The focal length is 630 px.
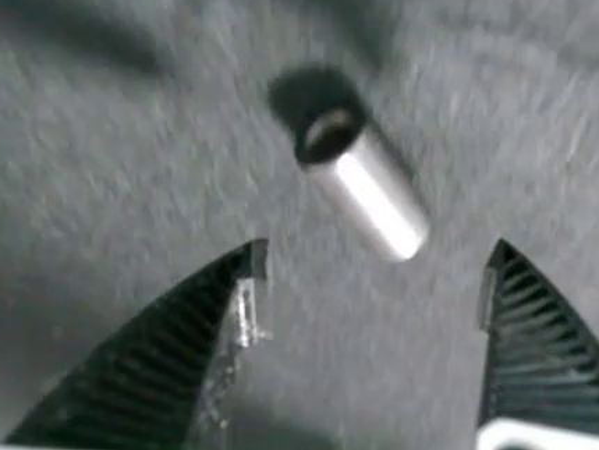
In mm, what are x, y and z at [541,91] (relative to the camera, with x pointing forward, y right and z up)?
(120, 47, 26)

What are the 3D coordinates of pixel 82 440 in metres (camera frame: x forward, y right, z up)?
(0.083, -0.027, -0.027)

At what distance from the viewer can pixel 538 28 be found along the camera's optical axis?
0.110 m

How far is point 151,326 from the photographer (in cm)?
10.4

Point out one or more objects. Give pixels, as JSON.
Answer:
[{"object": "grey metal sleeve", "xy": [362, 184]}]

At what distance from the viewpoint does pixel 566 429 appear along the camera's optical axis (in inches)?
3.18

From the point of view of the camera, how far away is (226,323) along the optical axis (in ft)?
0.357

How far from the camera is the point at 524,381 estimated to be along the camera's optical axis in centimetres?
8.8

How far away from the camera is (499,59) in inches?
4.51

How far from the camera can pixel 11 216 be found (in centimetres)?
14.5

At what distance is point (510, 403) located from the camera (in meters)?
0.085
